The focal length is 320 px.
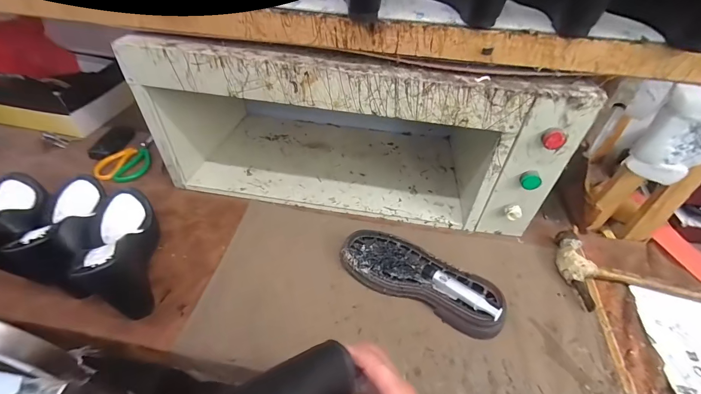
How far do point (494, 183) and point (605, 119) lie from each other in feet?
0.952

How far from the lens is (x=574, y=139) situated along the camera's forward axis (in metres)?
0.455

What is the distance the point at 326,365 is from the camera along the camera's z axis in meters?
0.278

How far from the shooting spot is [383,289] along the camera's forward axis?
498mm

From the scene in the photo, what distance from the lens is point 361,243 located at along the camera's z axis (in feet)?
1.799

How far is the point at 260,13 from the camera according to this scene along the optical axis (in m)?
0.434

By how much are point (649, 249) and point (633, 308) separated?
138mm

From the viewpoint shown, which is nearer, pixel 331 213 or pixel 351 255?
pixel 351 255

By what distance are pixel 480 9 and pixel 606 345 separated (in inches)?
19.17

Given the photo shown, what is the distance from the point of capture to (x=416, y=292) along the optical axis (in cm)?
48.1

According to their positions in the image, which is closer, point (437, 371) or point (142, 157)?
point (437, 371)

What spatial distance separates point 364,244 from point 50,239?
0.421 m

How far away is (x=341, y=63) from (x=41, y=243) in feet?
1.447

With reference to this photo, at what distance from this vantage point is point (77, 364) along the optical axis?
37.3 centimetres

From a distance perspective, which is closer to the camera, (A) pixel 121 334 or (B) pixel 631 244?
(A) pixel 121 334

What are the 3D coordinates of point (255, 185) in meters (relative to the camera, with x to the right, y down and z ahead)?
(-0.192, -0.023, 0.653)

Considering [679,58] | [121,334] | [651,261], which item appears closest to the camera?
[679,58]

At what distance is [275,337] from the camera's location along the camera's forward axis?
0.446 m

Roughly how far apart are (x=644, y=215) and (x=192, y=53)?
2.482 ft

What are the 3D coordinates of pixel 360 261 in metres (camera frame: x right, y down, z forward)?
(0.016, 0.104, 0.524)

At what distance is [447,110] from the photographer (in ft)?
1.475

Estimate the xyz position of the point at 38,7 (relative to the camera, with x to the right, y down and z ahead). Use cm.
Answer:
(-46.9, -28.6, 48.7)

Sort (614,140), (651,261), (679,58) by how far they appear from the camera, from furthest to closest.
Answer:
(614,140)
(651,261)
(679,58)
